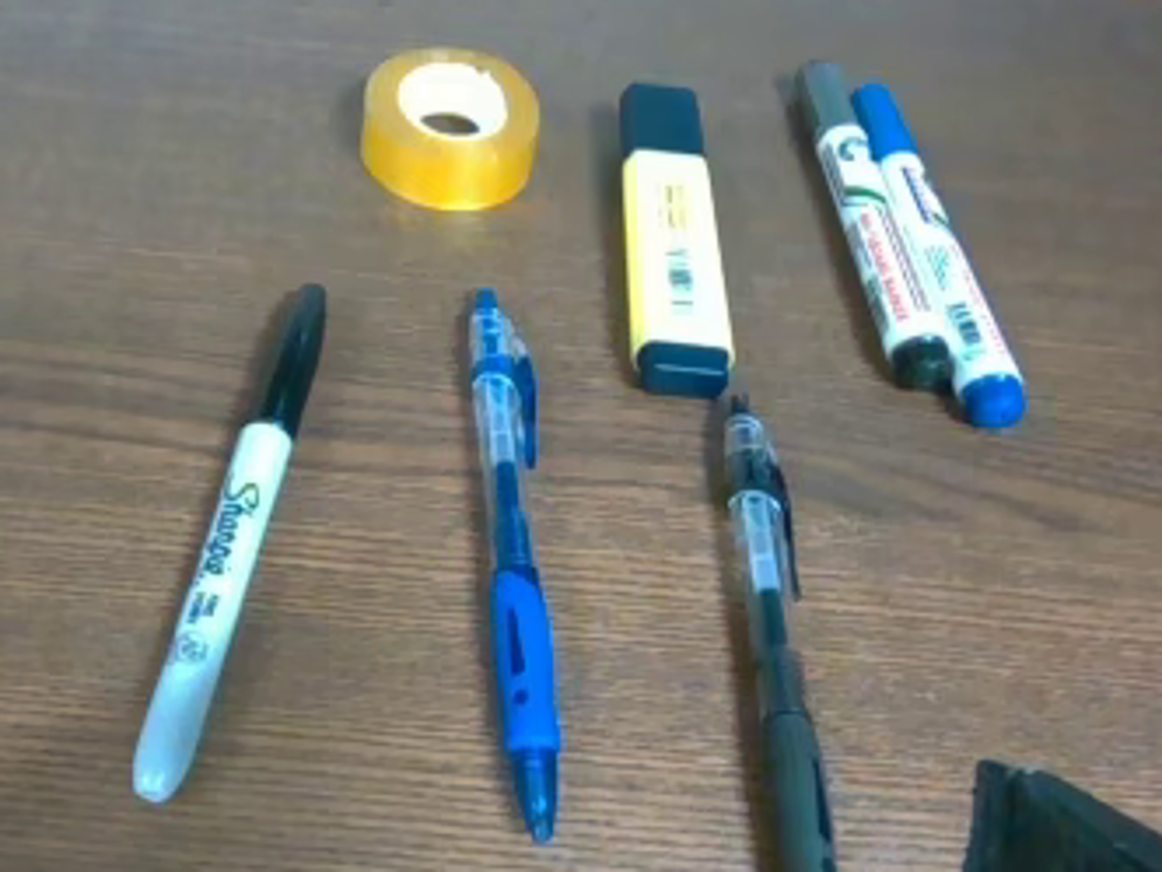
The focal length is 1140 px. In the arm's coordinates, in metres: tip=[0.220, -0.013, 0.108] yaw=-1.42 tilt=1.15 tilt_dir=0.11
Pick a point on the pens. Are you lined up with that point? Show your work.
Pens: at (512, 541)
Going straight down, the gripper lands: below the image
Offset right in the image ~ 0.027 m
Offset up in the image ~ 0.107 m
Image right, in the arm's axes = (cos(yaw), sin(yaw)) = (cos(-1.42), sin(-1.42)) = (0.150, -0.989)
Image up, in the arm's axes = (-sin(yaw), cos(yaw)) = (0.989, 0.150)
Move = offset right * image right + offset up * image up = 0.027 * (0.150, -0.989) + 0.107 * (0.989, 0.150) = (0.110, -0.011) m
Target = tip + move = (0.220, -0.013) + (0.110, -0.011) = (0.330, -0.024) m
Length of the move = sqrt(0.110**2 + (-0.011)**2) = 0.111 m
Lined up (within 0.02 m)? 0.111 >= 0.02, so no
